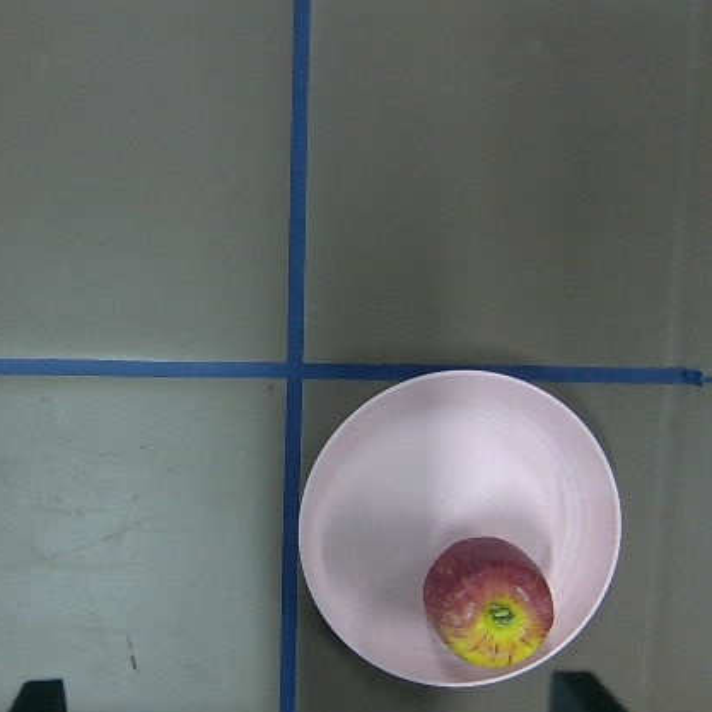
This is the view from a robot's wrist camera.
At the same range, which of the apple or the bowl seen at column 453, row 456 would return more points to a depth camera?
The bowl.

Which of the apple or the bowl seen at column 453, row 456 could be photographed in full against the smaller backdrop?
The apple.

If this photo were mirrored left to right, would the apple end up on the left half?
Yes.

